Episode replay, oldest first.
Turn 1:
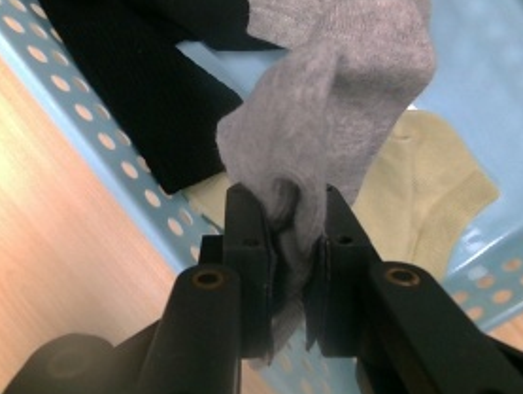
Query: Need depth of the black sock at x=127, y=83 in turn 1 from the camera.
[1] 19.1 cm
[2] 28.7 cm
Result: 1
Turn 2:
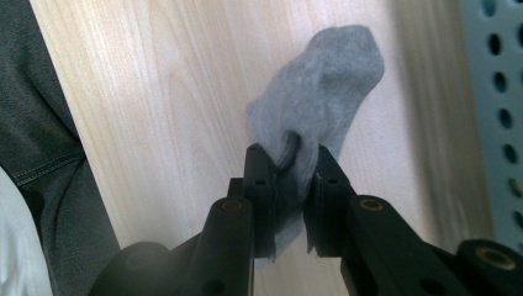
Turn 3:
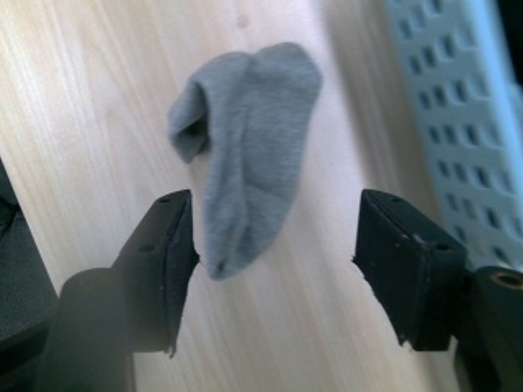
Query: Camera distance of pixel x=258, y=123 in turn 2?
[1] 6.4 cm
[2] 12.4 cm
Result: 2
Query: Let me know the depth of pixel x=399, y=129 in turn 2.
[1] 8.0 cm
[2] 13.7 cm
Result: 2
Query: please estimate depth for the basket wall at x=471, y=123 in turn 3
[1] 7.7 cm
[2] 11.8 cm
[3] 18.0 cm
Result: 2
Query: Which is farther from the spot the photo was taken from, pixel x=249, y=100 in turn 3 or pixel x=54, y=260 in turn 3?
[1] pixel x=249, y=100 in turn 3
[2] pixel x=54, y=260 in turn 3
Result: 2
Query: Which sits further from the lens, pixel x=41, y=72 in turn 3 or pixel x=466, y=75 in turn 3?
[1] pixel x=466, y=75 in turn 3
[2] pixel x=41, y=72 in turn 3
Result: 2
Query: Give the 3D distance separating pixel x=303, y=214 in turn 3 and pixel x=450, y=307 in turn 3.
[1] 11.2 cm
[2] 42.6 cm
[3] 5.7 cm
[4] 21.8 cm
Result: 1
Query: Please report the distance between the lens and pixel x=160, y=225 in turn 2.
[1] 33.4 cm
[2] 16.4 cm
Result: 2
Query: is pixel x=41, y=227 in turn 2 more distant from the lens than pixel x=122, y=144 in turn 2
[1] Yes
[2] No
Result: 1
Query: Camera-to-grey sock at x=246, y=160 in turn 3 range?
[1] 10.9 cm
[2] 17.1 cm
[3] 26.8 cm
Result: 2
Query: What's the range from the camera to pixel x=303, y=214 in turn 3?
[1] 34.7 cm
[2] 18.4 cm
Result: 2
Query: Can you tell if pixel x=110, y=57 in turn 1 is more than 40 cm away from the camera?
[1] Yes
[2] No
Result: 2
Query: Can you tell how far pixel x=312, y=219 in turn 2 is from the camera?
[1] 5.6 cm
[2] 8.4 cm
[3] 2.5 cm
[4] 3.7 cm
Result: 2
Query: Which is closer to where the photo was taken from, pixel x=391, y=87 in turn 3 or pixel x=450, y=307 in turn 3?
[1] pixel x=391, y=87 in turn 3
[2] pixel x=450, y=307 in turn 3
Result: 2
